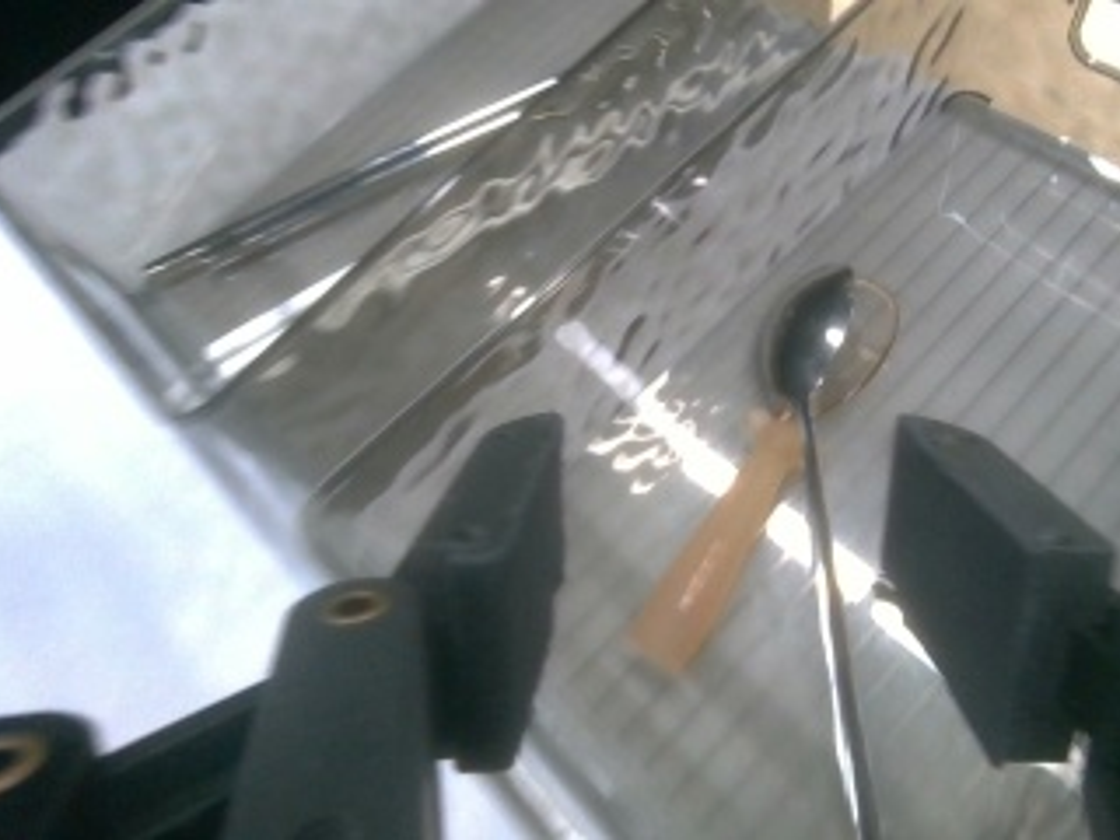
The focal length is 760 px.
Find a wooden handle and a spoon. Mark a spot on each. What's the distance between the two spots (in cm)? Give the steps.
Wooden handle: pixel (680, 614), depth ≈ 21.3 cm
Spoon: pixel (831, 334), depth ≈ 22.9 cm
Offset in the image plane ≈ 9.2 cm
Depth offset = 22.9 - 21.3 = 1.6 cm
Straight-line distance = √(offset in the image plane² + depth offset²) = √(9.2² + 1.6²) = 9.3 cm
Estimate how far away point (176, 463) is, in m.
0.27
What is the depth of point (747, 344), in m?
0.25
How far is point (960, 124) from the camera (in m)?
0.27
